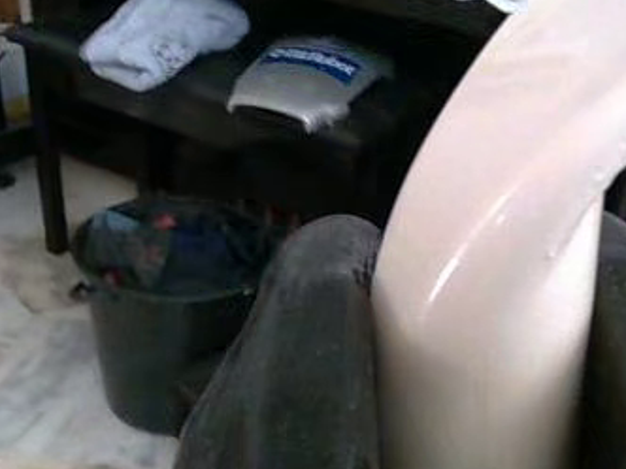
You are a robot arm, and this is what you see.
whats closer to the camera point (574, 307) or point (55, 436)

Point (574, 307), it seems.

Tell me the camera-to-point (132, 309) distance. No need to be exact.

Its depth is about 100 centimeters.

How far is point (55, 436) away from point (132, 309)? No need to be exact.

27 centimeters or so.

